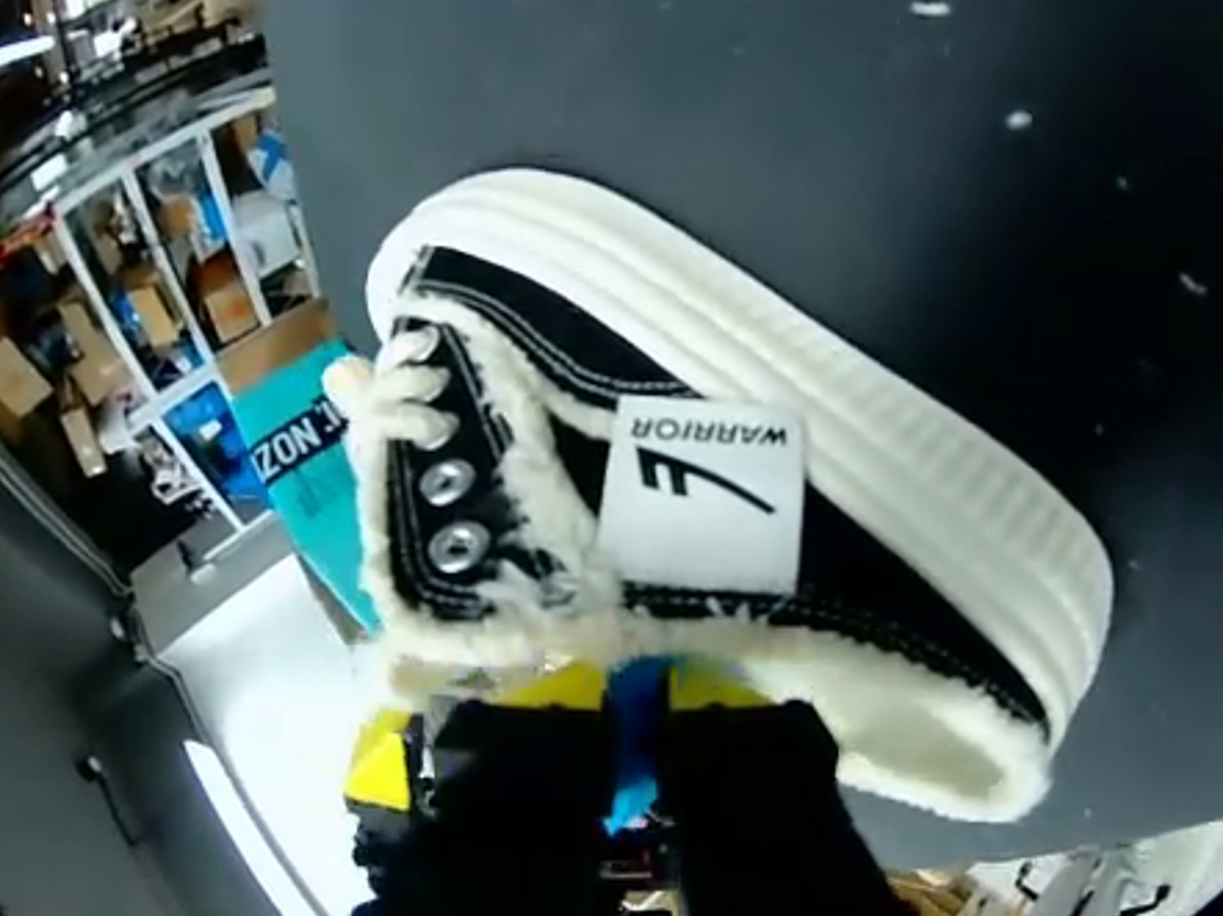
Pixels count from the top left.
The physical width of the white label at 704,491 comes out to 3.6 cm.
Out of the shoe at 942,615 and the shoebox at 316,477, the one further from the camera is the shoebox.
